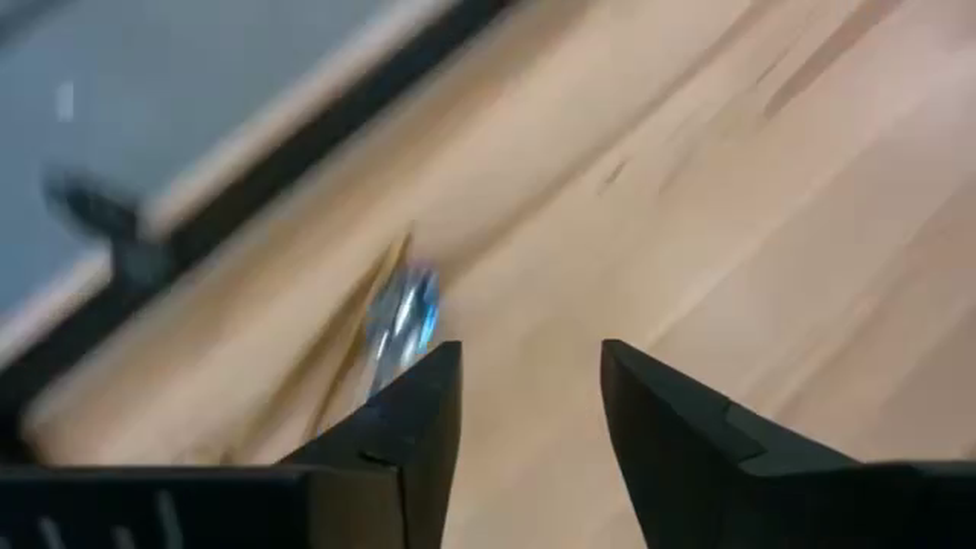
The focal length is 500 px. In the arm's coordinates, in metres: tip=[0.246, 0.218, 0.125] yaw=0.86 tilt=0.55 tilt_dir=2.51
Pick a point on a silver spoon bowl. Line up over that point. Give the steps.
Silver spoon bowl: at (403, 319)
Going straight down, the gripper lands at: (527, 371)
Gap right in the image ~ -0.059 m
Gap up in the image ~ 0.024 m
Image right, in the arm's axes = (cos(yaw), sin(yaw)) = (cos(0.86), sin(0.86)) = (0.652, 0.758)
Image up, in the arm's axes = (-sin(yaw), cos(yaw)) = (-0.758, 0.652)
Move = gap right * image right + gap up * image up = -0.059 * (0.652, 0.758) + 0.024 * (-0.758, 0.652) = (-0.057, -0.029) m
New position = tip + move = (0.246, 0.218) + (-0.057, -0.029) = (0.189, 0.189) m
Distance to move = sqrt((-0.057)**2 + (-0.029)**2) = 0.064 m
Lined up to begin with (within 0.02 m)? 0.064 >= 0.02, so no
